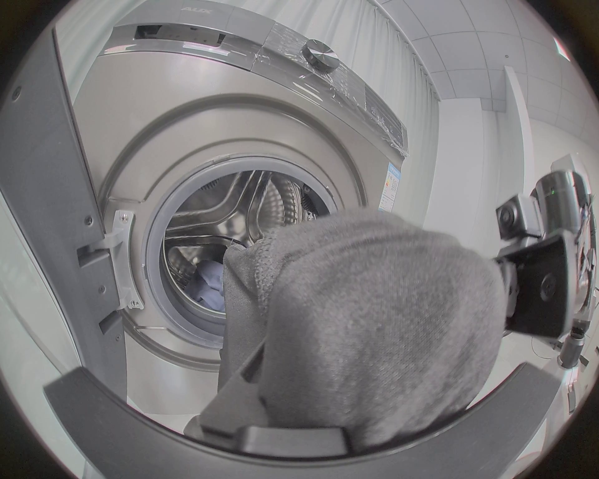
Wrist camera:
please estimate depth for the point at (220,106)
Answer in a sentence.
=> Measured from the camera, the point at (220,106) is 14.3 cm away.
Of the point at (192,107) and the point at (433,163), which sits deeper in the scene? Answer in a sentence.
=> Between the point at (192,107) and the point at (433,163), the greater distance from the camera belongs to the point at (433,163).
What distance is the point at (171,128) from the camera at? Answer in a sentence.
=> The point at (171,128) appears at a camera distance of 12.6 cm.
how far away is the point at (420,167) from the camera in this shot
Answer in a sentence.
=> From the viewpoint of this photo, the point at (420,167) is 154.4 cm away.
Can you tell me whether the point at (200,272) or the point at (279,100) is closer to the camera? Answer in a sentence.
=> Depth-wise, of the point at (200,272) and the point at (279,100), the nearer is the point at (279,100).
